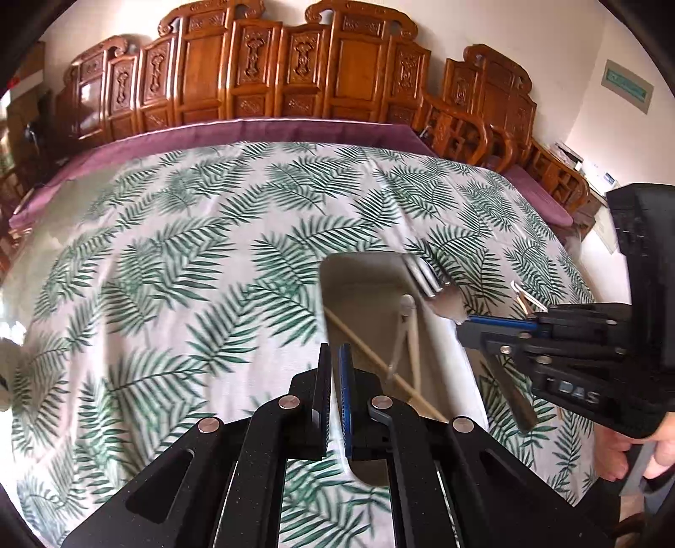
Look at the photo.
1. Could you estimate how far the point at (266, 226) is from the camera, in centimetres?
About 33.9 cm
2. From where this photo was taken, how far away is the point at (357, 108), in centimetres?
About 99.0 cm
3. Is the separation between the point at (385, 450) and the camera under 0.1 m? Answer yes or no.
Yes
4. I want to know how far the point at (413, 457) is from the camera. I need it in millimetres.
About 55 mm
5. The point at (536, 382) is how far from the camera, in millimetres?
About 90 mm
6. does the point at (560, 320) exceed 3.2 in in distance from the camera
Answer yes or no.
Yes
